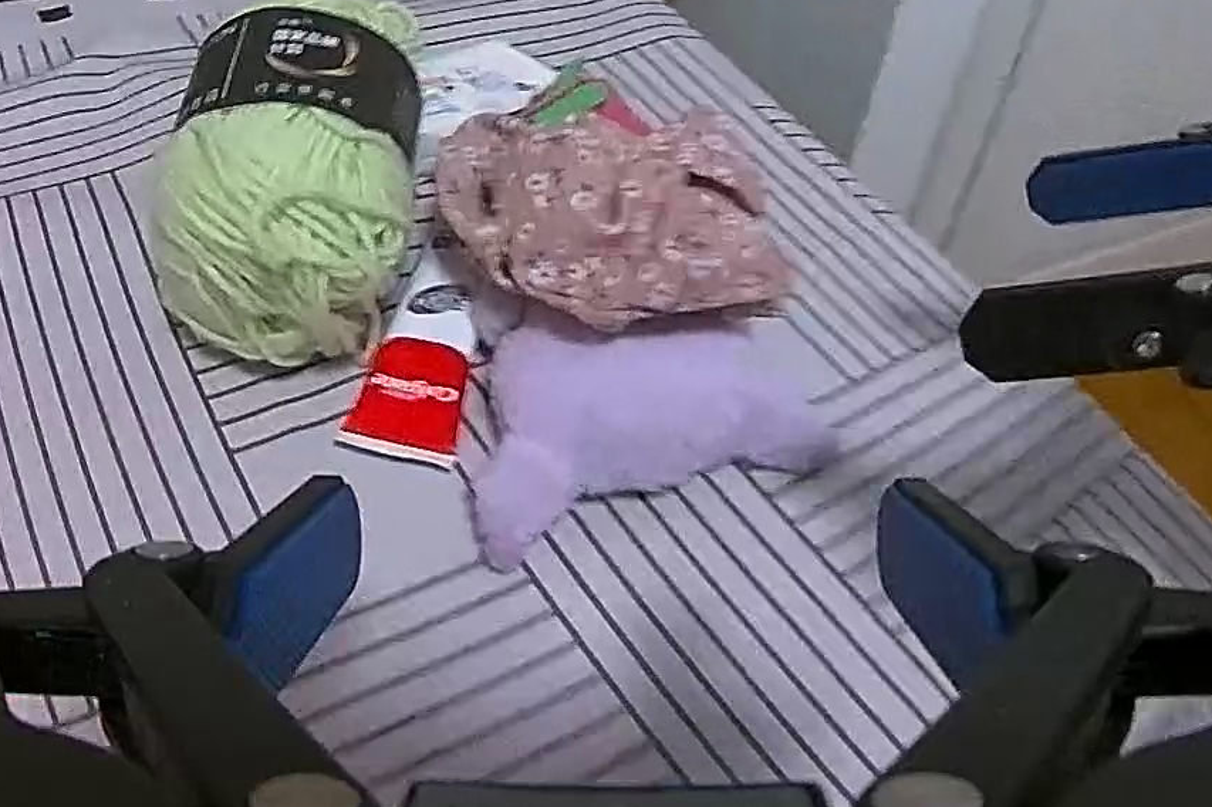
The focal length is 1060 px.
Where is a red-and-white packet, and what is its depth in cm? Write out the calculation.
Location: (408, 388)
Endpoints: (375, 347), (474, 372)
Size in the image = √((474 - 375)² + (372 - 347)²) = 102 px
Actual size ≈ 3.0 cm
Depth = focal length × actual size / size in the image = 1060 × 3.0 / 102 = 31.2 cm
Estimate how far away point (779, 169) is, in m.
0.416
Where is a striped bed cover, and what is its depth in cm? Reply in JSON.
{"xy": [29, 282], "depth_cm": 30.4}
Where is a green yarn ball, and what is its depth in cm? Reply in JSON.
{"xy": [291, 210], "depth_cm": 25.7}
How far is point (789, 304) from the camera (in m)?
0.357
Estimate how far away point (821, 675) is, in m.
0.248
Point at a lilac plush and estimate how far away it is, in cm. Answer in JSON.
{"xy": [640, 431], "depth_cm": 26.9}
